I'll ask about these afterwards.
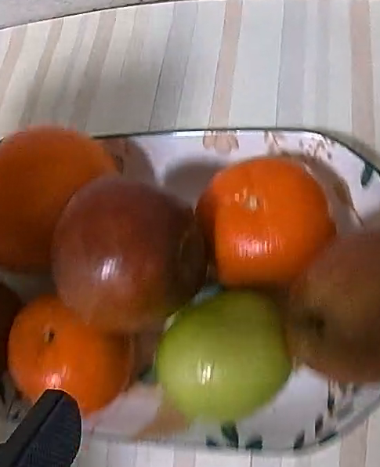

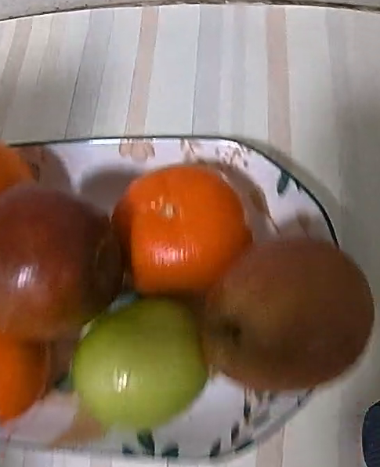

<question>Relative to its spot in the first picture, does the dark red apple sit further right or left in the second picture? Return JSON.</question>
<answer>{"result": "left"}</answer>
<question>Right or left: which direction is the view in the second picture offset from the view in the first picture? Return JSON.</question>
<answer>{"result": "right"}</answer>
